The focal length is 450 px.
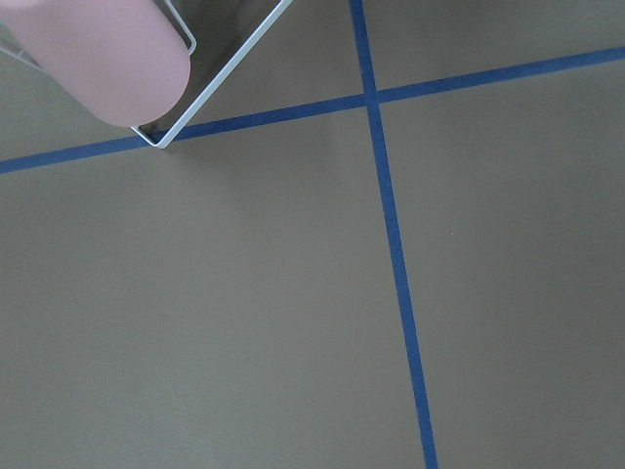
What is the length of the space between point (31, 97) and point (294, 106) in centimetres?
21.3

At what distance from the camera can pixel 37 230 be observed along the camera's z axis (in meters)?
0.371

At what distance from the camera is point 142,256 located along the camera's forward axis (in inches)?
14.51

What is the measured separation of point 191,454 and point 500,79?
15.32 inches

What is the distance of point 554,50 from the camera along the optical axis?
347mm

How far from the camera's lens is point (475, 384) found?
1.191ft

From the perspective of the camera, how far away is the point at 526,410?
36.2 cm

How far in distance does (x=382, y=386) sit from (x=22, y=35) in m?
0.328

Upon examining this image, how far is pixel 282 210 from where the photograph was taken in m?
0.362

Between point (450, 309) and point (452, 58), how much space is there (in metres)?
0.196

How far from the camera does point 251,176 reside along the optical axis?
1.187 ft

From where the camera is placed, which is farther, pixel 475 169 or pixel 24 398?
pixel 24 398

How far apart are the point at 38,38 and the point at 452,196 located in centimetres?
28.6

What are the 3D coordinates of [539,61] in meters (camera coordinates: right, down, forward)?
(0.174, -0.135, 0.348)

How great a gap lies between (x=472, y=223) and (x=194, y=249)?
22.1cm

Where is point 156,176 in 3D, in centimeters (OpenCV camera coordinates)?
(-12.5, -4.9, 36.5)

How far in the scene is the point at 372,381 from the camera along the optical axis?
366mm

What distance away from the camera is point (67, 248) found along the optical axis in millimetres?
371

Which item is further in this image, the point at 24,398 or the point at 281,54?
the point at 24,398

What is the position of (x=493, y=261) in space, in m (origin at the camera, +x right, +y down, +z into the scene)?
(0.142, 0.019, 0.357)
